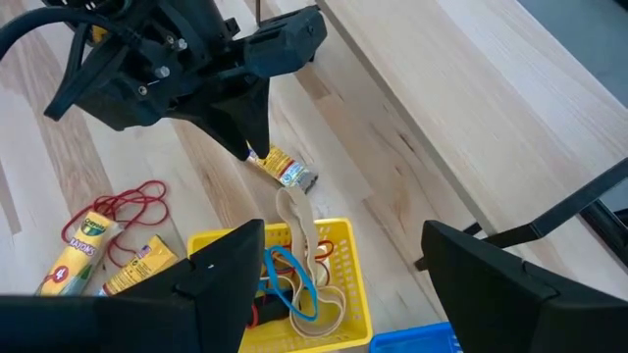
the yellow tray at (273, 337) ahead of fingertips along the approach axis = 13.8 cm
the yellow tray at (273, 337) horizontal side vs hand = Left
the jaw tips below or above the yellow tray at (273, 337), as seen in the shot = Above
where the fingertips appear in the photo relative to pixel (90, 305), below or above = Above
